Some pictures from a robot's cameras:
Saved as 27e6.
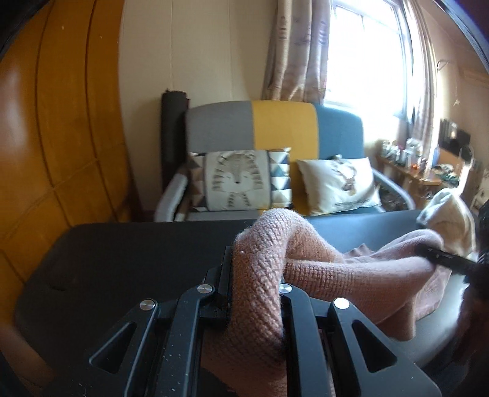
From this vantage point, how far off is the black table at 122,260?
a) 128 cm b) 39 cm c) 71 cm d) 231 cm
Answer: b) 39 cm
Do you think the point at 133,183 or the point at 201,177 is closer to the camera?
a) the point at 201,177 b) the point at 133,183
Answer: a) the point at 201,177
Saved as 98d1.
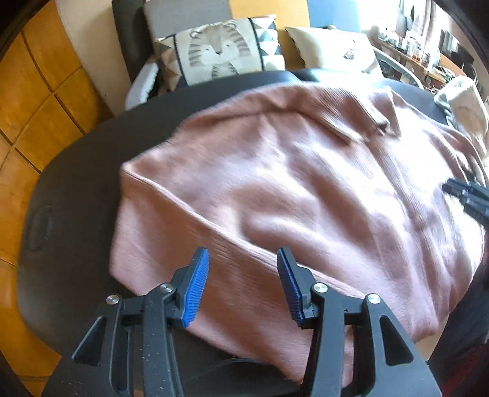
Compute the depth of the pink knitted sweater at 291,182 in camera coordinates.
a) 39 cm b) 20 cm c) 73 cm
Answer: b) 20 cm
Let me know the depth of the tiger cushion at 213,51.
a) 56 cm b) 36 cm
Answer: a) 56 cm
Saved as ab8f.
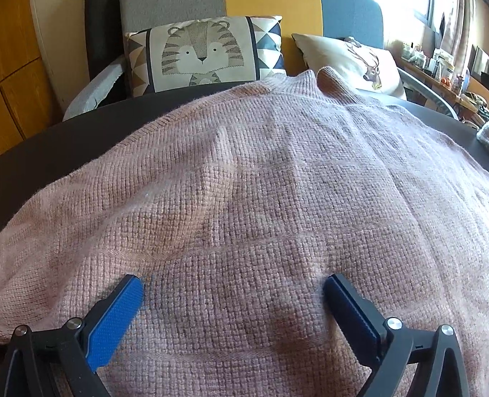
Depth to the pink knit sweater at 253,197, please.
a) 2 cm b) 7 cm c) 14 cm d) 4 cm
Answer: c) 14 cm
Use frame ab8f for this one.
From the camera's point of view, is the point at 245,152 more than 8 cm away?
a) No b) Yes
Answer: b) Yes
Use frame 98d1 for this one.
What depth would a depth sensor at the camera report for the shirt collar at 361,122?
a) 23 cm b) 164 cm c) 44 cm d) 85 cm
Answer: a) 23 cm
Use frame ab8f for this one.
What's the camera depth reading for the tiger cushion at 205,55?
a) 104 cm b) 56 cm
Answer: b) 56 cm
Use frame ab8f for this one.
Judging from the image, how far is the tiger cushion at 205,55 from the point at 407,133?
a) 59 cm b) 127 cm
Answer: a) 59 cm
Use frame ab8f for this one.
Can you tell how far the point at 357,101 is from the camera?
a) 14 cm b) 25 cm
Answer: b) 25 cm
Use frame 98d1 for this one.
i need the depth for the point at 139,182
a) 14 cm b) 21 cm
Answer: b) 21 cm
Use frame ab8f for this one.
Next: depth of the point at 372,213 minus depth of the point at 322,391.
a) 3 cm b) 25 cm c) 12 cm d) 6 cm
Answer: d) 6 cm
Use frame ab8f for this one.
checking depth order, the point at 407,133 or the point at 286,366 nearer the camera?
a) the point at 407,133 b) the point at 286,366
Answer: b) the point at 286,366
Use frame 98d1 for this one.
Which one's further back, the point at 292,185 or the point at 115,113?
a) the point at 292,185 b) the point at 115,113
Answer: b) the point at 115,113
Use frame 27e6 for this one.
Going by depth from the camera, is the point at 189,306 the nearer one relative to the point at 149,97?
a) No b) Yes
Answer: b) Yes
